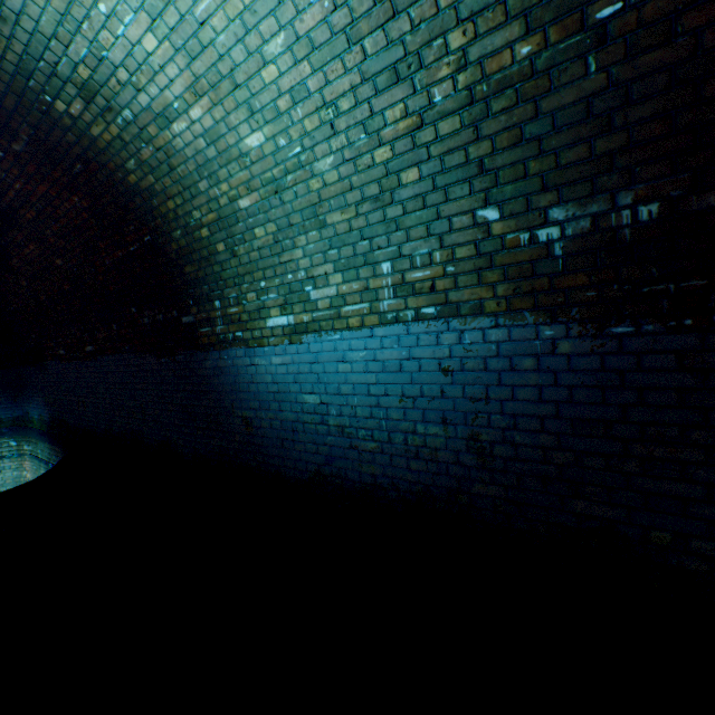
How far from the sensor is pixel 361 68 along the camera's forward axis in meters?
2.22

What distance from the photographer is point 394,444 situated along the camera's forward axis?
2.78m

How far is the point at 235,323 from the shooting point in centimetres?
382

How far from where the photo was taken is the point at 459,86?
204cm

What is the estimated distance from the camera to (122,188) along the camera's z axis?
393 cm

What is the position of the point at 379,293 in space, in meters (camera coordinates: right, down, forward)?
(0.17, -0.49, 2.73)

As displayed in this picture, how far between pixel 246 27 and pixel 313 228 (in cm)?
130

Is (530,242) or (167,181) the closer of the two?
(530,242)

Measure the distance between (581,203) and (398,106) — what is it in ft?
4.10

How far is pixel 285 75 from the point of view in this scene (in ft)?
7.99

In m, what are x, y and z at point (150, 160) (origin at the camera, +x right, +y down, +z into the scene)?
(-2.02, -1.92, 3.48)

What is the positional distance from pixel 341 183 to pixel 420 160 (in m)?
0.64

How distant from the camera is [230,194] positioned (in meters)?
3.30

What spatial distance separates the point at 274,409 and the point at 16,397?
33.1 ft

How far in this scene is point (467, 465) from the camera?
2449mm

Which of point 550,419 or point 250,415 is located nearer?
point 550,419

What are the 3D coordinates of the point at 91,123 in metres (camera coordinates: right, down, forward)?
(-2.51, -2.20, 3.37)

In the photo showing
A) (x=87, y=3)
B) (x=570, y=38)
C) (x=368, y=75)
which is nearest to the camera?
(x=570, y=38)

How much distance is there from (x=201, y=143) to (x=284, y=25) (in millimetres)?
1269

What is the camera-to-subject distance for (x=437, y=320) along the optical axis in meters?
2.48

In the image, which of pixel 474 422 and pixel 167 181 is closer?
pixel 474 422

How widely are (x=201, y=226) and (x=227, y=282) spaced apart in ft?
2.02

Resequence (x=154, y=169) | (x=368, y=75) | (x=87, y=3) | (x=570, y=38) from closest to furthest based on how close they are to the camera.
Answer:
(x=570, y=38)
(x=368, y=75)
(x=87, y=3)
(x=154, y=169)
